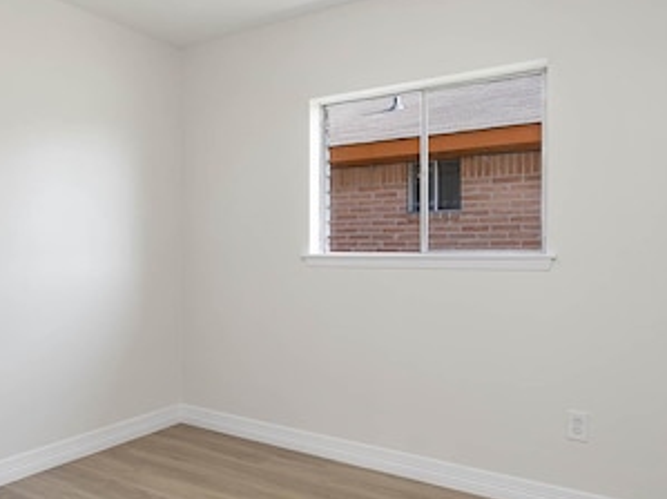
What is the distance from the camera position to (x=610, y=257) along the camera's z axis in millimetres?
2540

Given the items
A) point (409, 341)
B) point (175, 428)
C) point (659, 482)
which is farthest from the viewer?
point (175, 428)

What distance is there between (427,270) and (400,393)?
0.66m

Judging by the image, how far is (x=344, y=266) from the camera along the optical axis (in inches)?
125

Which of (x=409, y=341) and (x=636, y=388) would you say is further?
(x=409, y=341)

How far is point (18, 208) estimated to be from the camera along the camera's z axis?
2.77 metres

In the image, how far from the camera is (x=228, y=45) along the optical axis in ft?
11.7

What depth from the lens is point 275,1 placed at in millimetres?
3093

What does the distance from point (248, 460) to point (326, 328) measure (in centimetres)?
85

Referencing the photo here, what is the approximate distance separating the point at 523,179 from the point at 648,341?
90 cm

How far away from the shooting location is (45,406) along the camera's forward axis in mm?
2887

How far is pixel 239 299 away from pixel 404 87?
160 cm

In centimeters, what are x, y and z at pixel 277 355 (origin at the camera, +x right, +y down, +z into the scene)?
(-36, 64, 339)

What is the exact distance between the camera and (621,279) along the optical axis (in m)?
2.52

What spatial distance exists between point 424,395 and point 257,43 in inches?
89.8

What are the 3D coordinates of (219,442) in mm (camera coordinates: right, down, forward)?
(-711, 1170, 3382)

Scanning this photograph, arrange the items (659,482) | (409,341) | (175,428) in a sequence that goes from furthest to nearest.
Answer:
1. (175,428)
2. (409,341)
3. (659,482)

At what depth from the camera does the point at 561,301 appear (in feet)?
8.64

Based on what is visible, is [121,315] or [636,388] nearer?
[636,388]

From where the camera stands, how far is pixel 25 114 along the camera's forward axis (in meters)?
2.79

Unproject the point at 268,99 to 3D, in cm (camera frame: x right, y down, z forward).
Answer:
(-42, -92, 342)

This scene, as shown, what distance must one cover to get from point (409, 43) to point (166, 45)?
5.50 feet
